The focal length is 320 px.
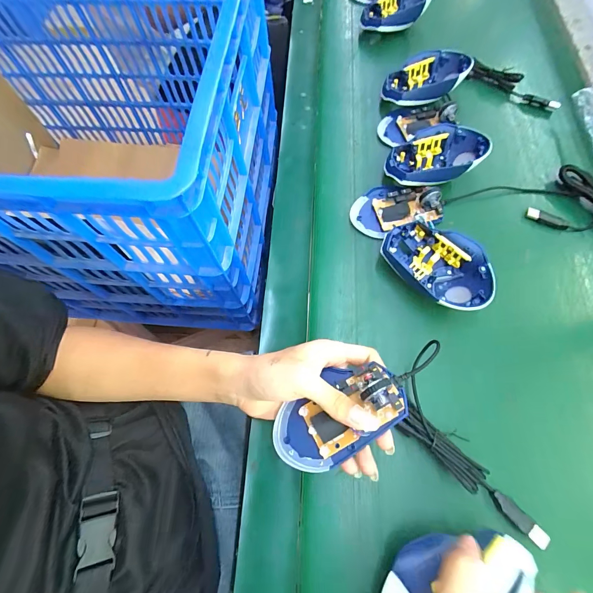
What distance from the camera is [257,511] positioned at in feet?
0.968

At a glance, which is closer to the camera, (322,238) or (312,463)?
(312,463)

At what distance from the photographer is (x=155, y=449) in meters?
0.330

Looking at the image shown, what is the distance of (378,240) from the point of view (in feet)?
1.267

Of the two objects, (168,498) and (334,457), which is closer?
(334,457)

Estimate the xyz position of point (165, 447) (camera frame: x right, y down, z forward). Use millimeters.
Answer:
(-137, 158, 336)

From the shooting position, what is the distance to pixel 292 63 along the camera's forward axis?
0.533 meters

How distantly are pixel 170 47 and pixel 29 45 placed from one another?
263 mm

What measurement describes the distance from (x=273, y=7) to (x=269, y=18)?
0.110 feet

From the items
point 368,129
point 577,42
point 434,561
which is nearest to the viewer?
point 434,561

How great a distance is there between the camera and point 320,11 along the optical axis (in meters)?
0.572

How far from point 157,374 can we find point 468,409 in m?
0.461

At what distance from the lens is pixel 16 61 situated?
24.20 inches

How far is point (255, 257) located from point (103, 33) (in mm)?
475

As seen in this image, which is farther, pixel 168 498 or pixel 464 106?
pixel 464 106

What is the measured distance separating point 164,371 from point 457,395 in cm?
44.5

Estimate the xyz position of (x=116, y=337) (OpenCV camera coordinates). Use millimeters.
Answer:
(-186, 42, 331)

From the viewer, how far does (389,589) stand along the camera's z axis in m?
0.245

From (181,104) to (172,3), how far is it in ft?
0.588

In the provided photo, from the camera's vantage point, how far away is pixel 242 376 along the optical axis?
0.273m

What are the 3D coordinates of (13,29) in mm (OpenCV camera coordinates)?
(-498, -470, 564)

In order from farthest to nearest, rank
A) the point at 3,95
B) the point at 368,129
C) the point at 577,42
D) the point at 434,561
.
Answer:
the point at 3,95, the point at 577,42, the point at 368,129, the point at 434,561

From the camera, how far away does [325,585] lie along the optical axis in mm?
311
